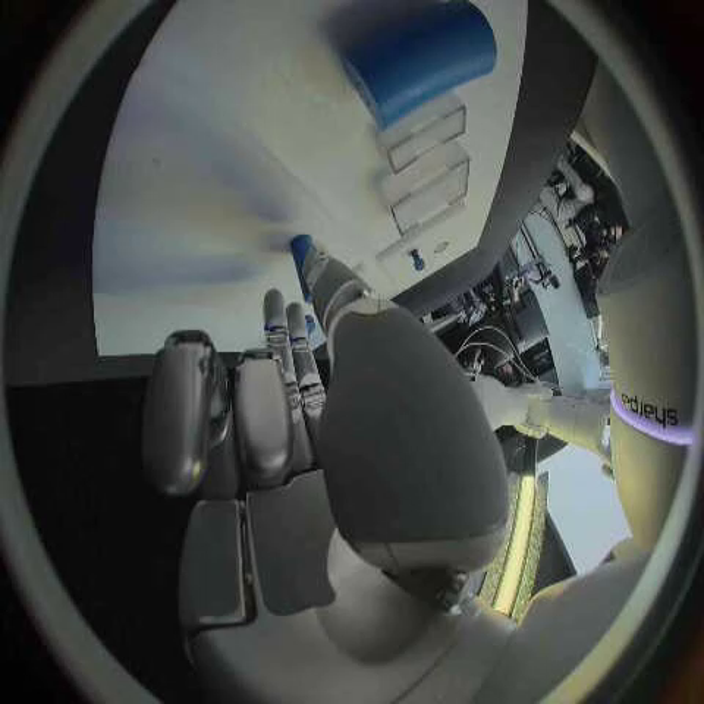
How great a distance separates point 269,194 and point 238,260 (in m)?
0.052

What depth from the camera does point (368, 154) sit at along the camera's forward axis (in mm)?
100

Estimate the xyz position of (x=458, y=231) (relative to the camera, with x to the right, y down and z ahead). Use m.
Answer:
(0.146, -0.126, 0.219)

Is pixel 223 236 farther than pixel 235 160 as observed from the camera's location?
Yes

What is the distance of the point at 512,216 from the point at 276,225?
0.371 m

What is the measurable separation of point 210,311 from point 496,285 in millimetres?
829

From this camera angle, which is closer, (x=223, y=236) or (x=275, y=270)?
(x=223, y=236)

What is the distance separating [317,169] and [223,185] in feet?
0.177

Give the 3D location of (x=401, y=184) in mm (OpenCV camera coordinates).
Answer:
(36, -89, 112)

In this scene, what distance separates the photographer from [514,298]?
1.214 meters

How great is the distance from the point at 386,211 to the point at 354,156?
62 millimetres

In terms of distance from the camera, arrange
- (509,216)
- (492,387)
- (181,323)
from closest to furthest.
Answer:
(181,323), (509,216), (492,387)

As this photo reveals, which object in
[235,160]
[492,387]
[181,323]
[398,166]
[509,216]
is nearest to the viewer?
[235,160]

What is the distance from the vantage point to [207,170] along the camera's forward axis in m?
0.065

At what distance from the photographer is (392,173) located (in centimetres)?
11.1

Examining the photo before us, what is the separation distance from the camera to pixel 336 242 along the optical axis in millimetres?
166

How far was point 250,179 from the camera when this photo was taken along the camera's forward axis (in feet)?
0.272

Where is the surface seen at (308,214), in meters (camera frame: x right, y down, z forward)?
(-0.028, -0.076, 0.125)

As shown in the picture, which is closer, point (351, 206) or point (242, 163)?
point (242, 163)

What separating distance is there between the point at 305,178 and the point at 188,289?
0.367ft

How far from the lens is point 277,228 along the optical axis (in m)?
0.123

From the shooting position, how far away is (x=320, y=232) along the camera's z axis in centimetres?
14.6

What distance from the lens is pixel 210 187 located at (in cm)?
7.3
